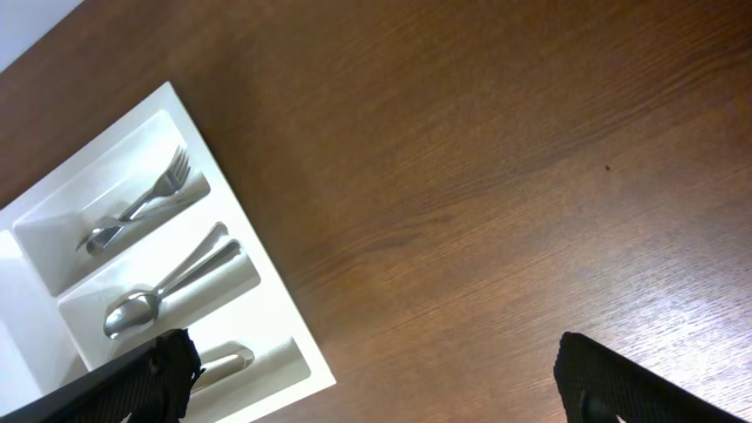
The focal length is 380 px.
State whether the metal utensil at (134, 315) appears left or right of the gripper. Answer in a sentence. The lateral correction needed for the metal utensil at (134, 315) is to the left.
How much reach is still needed along the approach axis to get level with the metal utensil at (134, 315), in centimetres? A rough figure will do. Answer in a sentence. The remaining forward travel before the fingers are even with the metal utensil at (134, 315) is 27cm.
